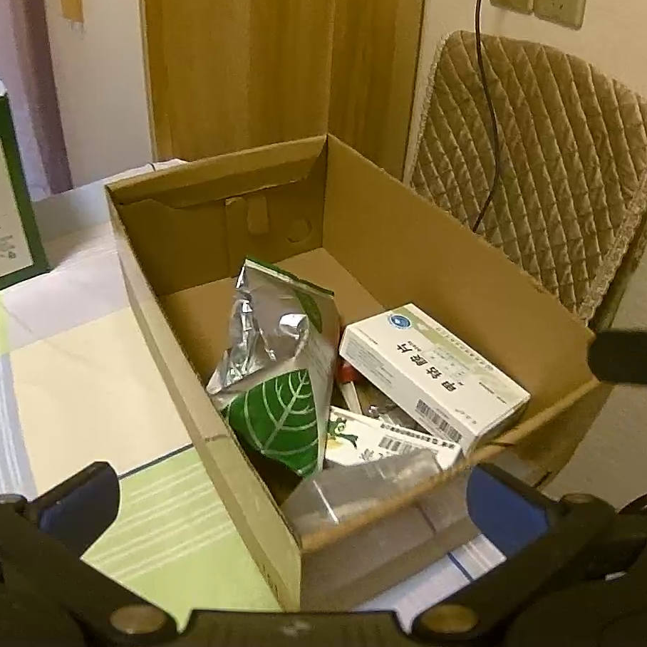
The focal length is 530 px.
- The green packet @ column 270, row 386 width, in mm?
= 76
- What's the distance to the green packet @ column 270, row 386 from the camera position, in mm?
= 305
